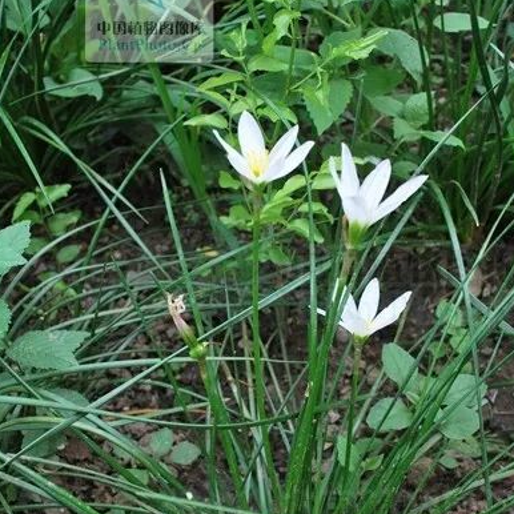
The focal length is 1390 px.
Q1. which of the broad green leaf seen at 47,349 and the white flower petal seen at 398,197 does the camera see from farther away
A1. The broad green leaf

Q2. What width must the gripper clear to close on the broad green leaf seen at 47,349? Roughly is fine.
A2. 22 millimetres

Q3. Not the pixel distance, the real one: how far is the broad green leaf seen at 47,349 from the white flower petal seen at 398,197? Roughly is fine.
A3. 261 millimetres

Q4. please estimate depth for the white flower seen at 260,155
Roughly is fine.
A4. 637 millimetres

